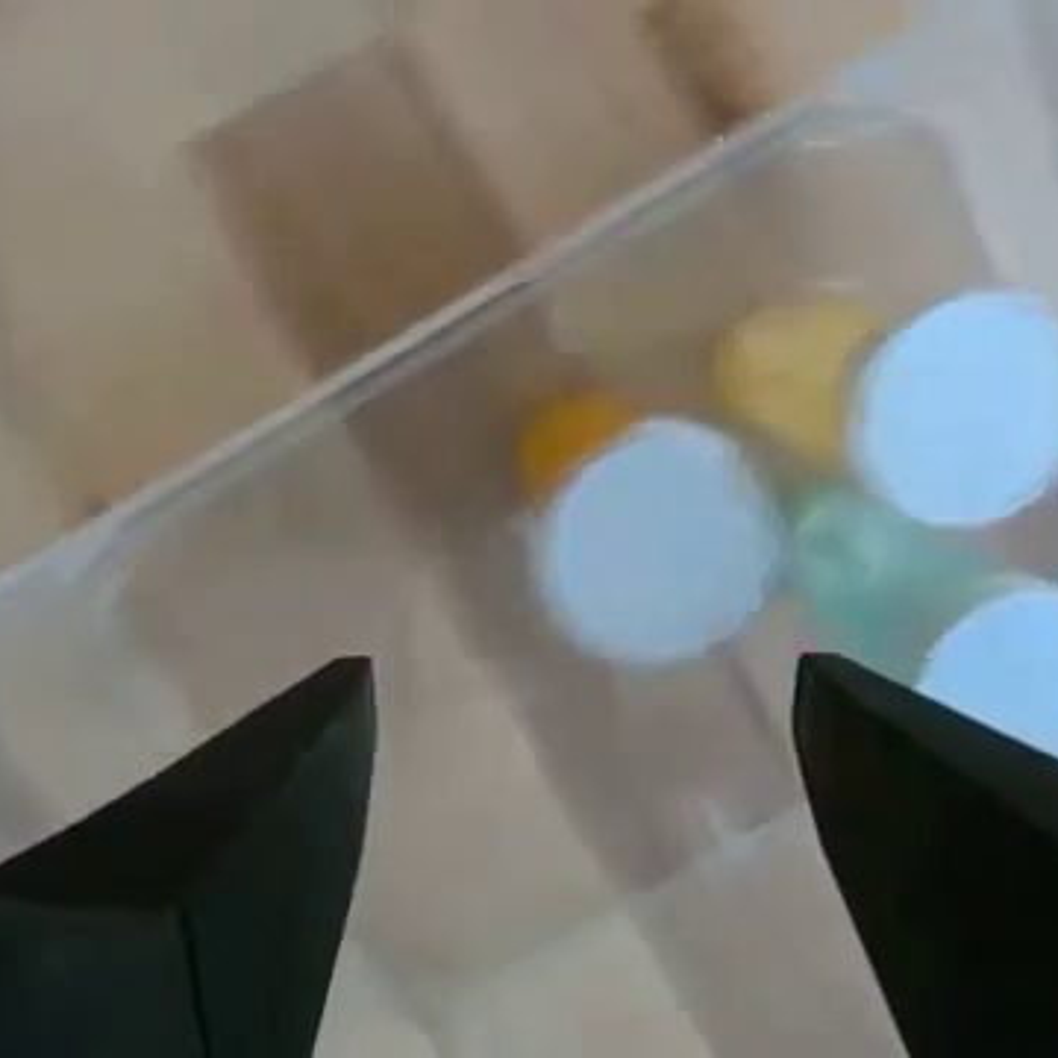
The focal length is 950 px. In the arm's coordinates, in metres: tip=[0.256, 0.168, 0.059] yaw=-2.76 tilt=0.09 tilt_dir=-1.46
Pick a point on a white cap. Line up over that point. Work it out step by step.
White cap: at (659, 539)
Going straight down, the gripper lands at: (594, 678)
Offset right in the picture ≈ 0.007 m
Offset up in the picture ≈ 0.018 m
Picture right, in the arm's axes = (cos(yaw), sin(yaw)) = (cos(-2.76), sin(-2.76)) = (-0.928, -0.372)
Picture up, in the arm's axes = (-sin(yaw), cos(yaw)) = (0.372, -0.928)
Move = offset right * picture right + offset up * picture up = 0.007 * (-0.928, -0.372) + 0.018 * (0.372, -0.928) = (0.000, -0.019) m
Target = tip + move = (0.256, 0.168) + (0.000, -0.019) = (0.256, 0.149) m
Length of the move = sqrt(0.000^2 + (-0.019)^2) = 0.019 m
Lined up before moving (within 0.02 m)? 0.019 < 0.02, so yes
